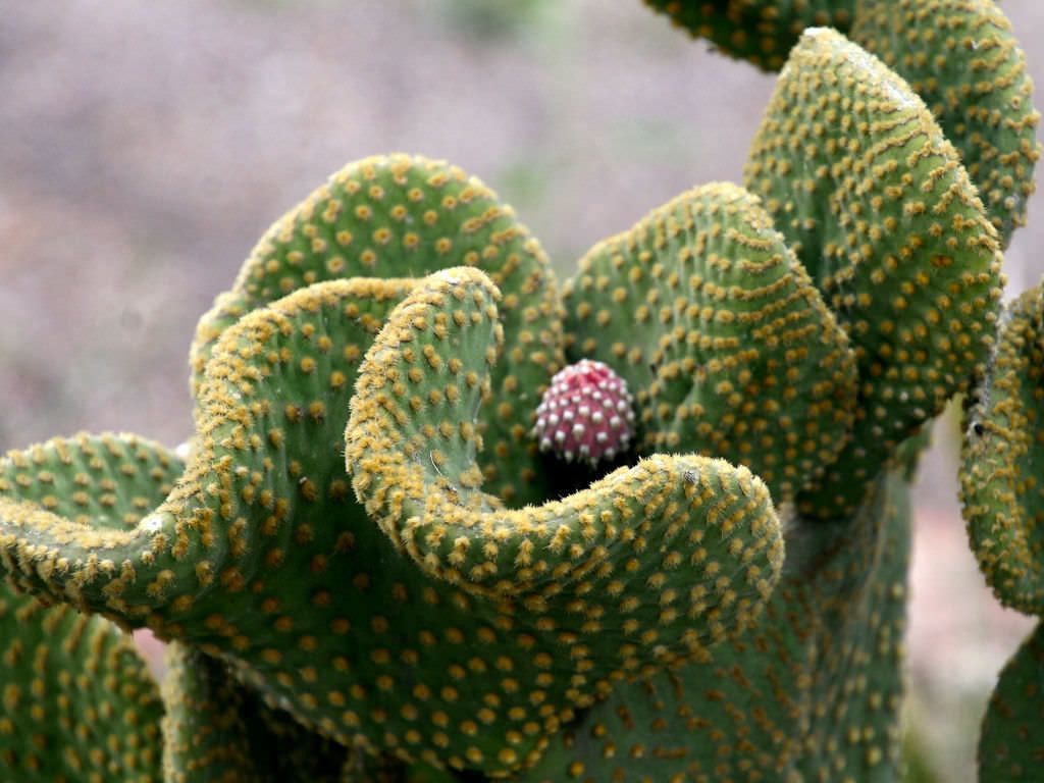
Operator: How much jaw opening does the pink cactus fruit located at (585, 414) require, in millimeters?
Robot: I'd estimate 19 mm.
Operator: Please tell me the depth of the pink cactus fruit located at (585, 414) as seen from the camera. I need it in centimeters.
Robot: 43.8 cm.
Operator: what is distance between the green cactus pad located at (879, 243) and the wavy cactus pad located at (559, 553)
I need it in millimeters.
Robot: Approximately 109 mm.
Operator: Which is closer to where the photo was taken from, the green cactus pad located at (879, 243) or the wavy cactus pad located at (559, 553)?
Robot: the wavy cactus pad
